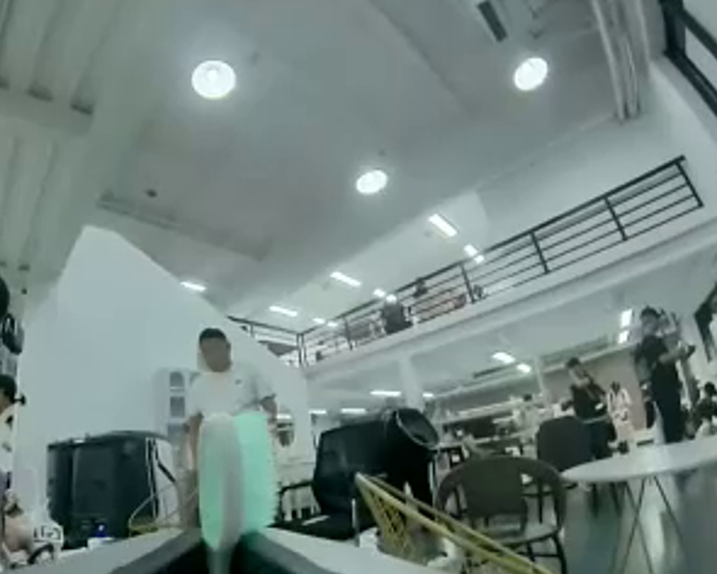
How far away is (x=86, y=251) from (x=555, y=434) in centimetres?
442.9

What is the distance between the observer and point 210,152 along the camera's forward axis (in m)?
5.04

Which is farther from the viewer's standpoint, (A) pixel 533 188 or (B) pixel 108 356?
(A) pixel 533 188

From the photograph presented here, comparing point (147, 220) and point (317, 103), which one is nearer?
point (317, 103)

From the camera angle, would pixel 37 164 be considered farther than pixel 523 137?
No

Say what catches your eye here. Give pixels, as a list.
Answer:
- slim mint-green plastic toothbrush [234, 480]

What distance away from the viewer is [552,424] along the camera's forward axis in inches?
109.06

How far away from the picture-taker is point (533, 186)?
584.6cm

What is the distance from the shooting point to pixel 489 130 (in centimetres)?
583.1

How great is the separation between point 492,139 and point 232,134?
12.862 ft

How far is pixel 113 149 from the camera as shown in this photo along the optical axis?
1516mm

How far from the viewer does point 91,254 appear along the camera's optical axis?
2993mm

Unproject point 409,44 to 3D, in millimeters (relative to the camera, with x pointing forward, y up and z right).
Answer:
(4438, 2956, 779)

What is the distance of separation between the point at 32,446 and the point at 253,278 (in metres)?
6.55

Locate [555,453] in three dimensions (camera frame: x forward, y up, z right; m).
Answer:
(2.688, -1.181, 1.572)

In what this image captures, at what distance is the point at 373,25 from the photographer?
13.500ft

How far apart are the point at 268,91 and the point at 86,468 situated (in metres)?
4.71

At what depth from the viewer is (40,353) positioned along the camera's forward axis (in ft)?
6.44
